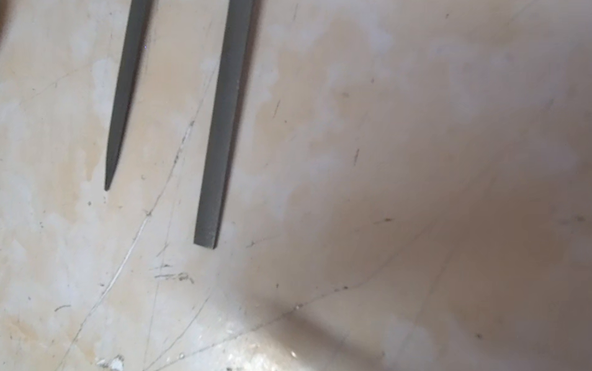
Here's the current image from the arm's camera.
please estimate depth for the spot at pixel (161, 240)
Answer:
It's 137 mm away.
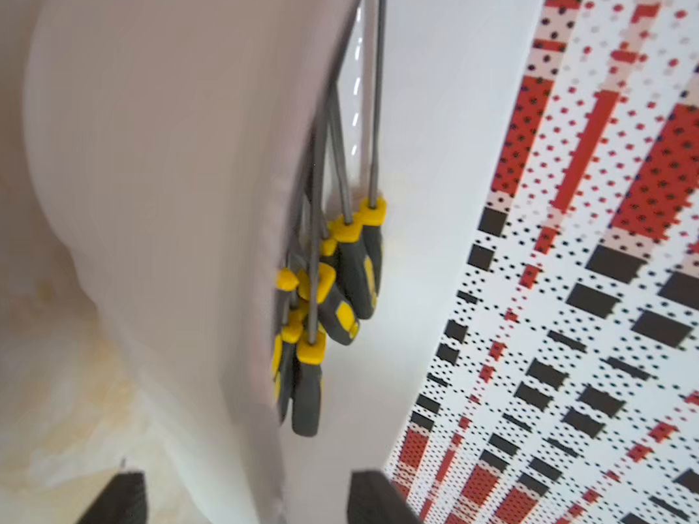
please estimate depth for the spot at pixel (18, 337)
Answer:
It's 87 mm away.
